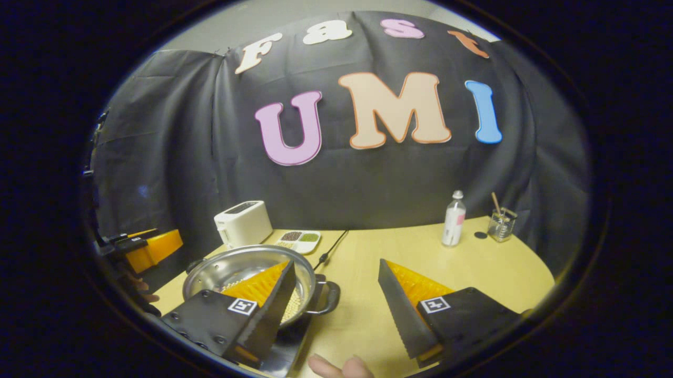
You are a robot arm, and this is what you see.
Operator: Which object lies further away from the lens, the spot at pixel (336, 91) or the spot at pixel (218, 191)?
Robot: spot at pixel (218, 191)
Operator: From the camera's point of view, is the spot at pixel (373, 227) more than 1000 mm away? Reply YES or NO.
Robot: NO
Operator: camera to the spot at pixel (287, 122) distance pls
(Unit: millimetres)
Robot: 582
